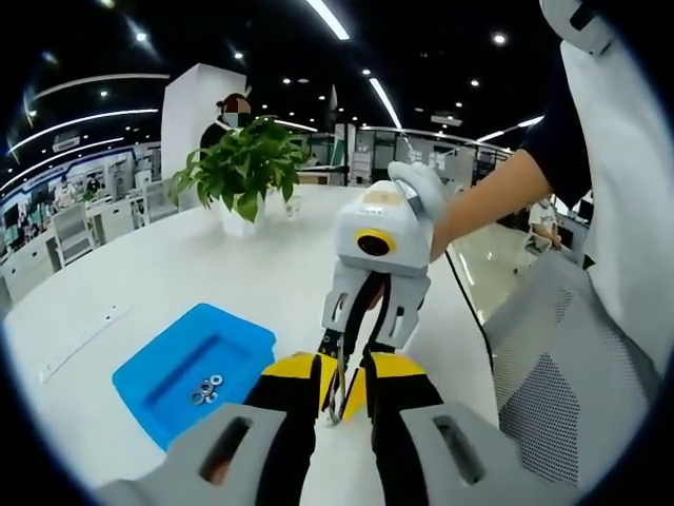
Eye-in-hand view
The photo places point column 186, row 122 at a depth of 212.0 centimetres.
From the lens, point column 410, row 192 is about 14.9 centimetres away.
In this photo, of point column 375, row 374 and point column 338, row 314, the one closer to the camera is point column 375, row 374.
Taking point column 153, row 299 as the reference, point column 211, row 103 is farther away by 196.7 centimetres.
